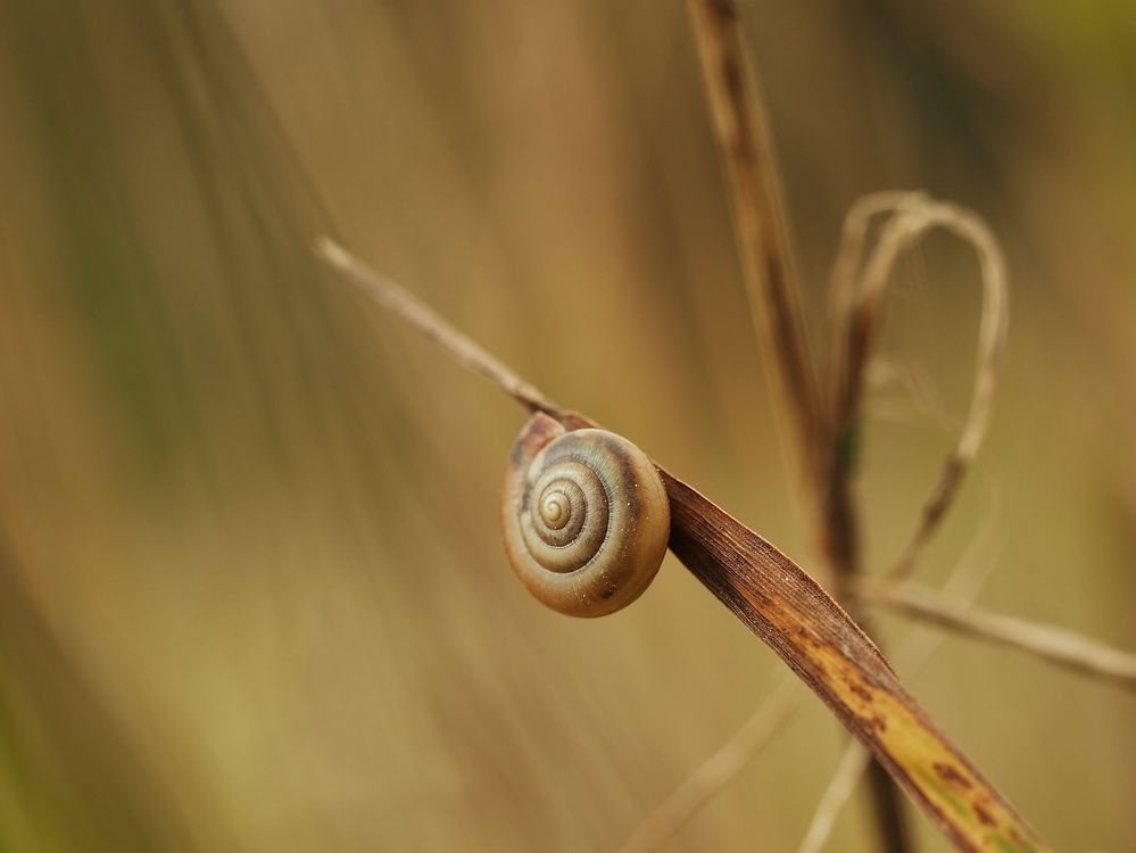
Tell me if the curved dry stem seen at (870, 315) is wider than 3 cm. True or false? -> false
how far away is the curved dry stem seen at (870, 315) from the camera in this shot -> 10.8 cm
Hey, how wide's the snail shell seen at (583, 518)? -> 1.0 cm
please estimate depth for the snail shell seen at (583, 518) -> 9.4 cm
